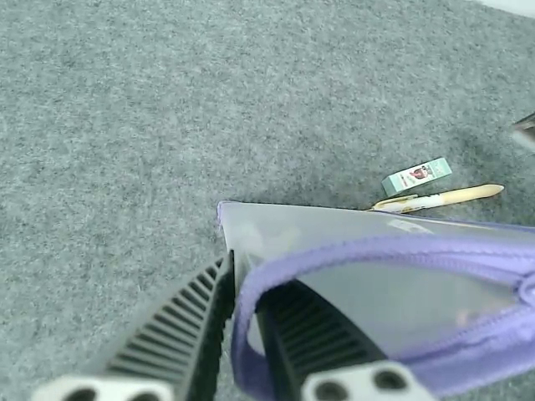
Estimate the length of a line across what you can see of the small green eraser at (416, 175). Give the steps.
True size ≈ 6.1 cm
Opposite edges: (383, 188), (447, 164)
Apparent size = √((447 − 383)² + (188 − 164)²) = 68 px
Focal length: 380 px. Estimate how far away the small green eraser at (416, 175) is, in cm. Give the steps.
Depth = focal length × true size ÷ apparent size = 380 × 6.1 ÷ 68 = 34.1 cm
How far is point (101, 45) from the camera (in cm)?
32.4
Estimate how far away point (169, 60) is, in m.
0.33
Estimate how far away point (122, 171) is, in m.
0.29
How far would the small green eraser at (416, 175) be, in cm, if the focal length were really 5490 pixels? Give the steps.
Depth = focal length × true size ÷ apparent size = 5490 × 6.1 ÷ 68 = 492.5 cm
